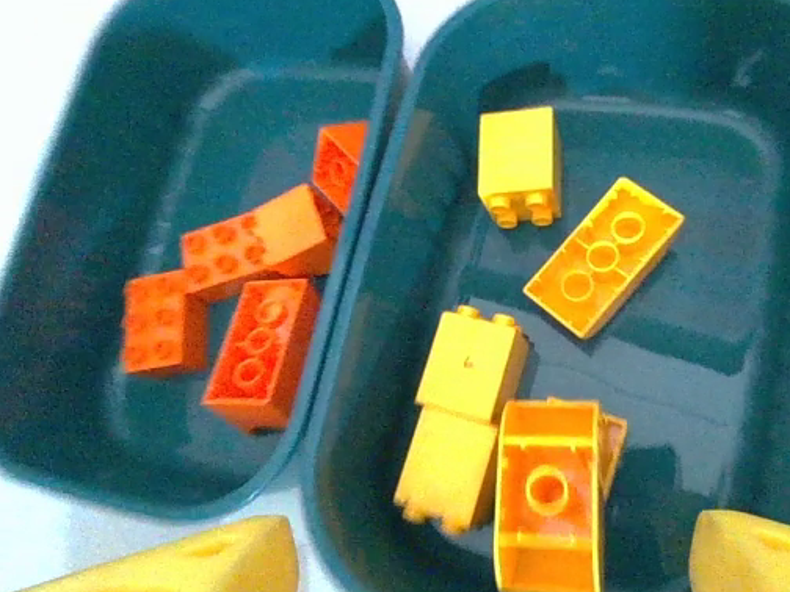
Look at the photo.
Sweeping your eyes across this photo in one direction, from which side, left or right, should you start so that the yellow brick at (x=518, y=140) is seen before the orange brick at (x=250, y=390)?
Right

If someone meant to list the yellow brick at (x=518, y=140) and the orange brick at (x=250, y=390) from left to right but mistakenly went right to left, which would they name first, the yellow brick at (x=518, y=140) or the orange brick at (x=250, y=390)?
The yellow brick

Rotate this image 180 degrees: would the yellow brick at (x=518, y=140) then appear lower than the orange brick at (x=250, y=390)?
Yes

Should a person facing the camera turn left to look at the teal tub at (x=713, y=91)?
Yes

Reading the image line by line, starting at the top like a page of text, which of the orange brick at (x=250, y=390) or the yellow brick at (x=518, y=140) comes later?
The orange brick

